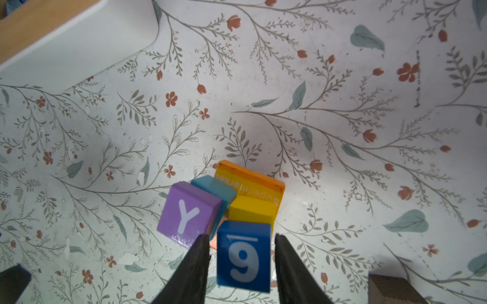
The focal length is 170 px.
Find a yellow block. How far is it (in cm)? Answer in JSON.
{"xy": [251, 210], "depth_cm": 10.8}
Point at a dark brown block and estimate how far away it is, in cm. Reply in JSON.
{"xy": [389, 289], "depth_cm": 14.0}
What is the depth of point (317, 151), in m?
0.167
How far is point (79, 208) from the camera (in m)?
0.229
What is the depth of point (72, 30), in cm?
15.8
